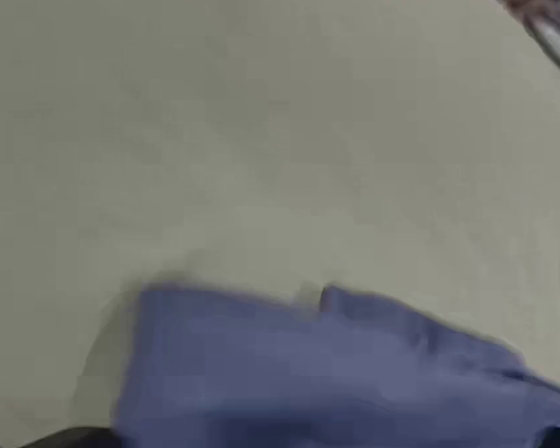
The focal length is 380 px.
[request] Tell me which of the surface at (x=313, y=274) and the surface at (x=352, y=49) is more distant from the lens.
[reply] The surface at (x=352, y=49)
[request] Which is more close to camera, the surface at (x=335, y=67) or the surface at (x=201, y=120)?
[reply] The surface at (x=201, y=120)
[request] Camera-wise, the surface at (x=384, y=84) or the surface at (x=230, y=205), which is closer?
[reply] The surface at (x=230, y=205)
